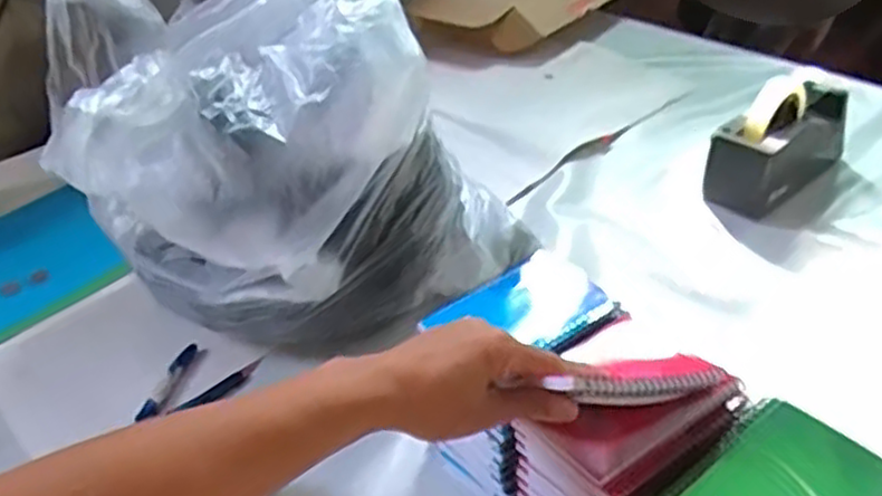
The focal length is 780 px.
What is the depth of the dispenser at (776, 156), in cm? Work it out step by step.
Edge pixels: (715, 205), (841, 88)
Physical size ~ 20.4 cm
Apparent size = sqrt((841 - 715)**2 + (205 - 88)**2) = 172 px
Depth = focal length * physical size / apparent size = 780 * 20.4 / 172 = 92.5 cm
